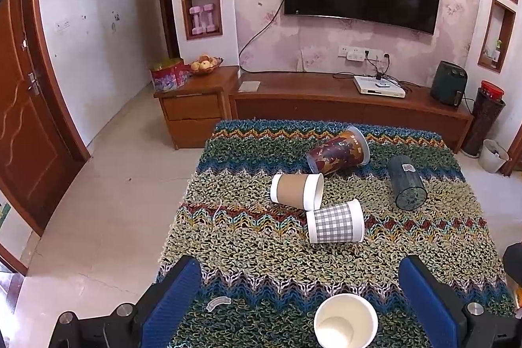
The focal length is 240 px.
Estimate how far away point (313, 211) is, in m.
0.390
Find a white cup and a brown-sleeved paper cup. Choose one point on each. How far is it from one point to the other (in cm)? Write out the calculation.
White cup: pixel (346, 319), depth: about 30.8 cm
Brown-sleeved paper cup: pixel (299, 191), depth: about 41.0 cm
Offset across the image: about 19.5 cm
Depth offset = 41.0 - 30.8 = 10.2 cm
Straight-line distance = sqrt(offset across the image^2 + depth offset^2) = sqrt(19.5^2 + 10.2^2) = 22.0 cm
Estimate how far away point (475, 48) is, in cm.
128.8
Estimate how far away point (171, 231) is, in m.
0.411
